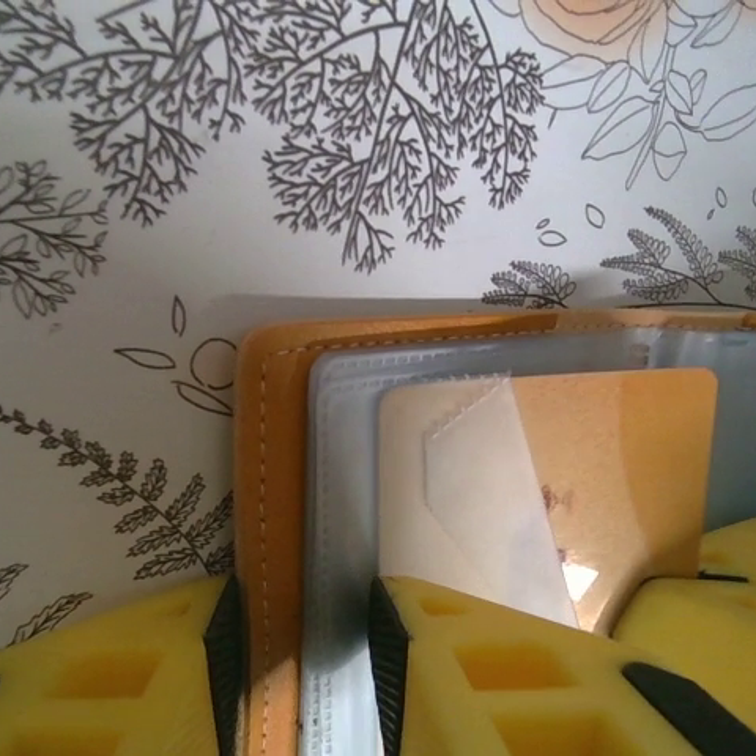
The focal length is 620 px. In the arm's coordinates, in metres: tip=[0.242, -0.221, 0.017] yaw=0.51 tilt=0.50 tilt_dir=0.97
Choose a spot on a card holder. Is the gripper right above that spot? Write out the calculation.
Card holder: pixel (268, 473)
Spot straight below the gripper: (308, 603)
Offset right in the image ≈ -0.007 m
Offset up in the image ≈ 0.023 m
Image right, in the arm's axes = (cos(yaw), sin(yaw)) = (cos(0.51), sin(0.51)) = (0.873, 0.488)
Image up, in the arm's axes = (-sin(yaw), cos(yaw)) = (-0.488, 0.873)
Move = offset right · image right + offset up · image up = -0.007 · (0.873, 0.488) + 0.023 · (-0.488, 0.873) = (-0.017, 0.017) m
Target = tip + move = (0.242, -0.221) + (-0.017, 0.017) = (0.225, -0.204) m
Length of the move = √((-0.017)² + 0.017²) = 0.024 m
Lined up (within 0.02 m)? 0.024 ≥ 0.02, so no
